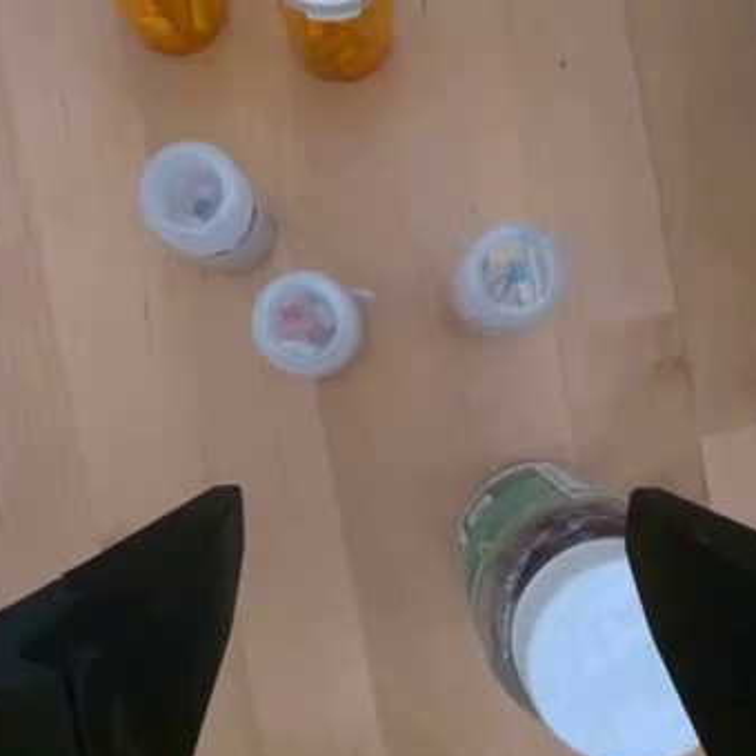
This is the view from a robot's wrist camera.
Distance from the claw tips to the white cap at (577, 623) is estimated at 7.3cm.
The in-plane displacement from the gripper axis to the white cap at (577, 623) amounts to 3.5cm right and 4.9cm down.
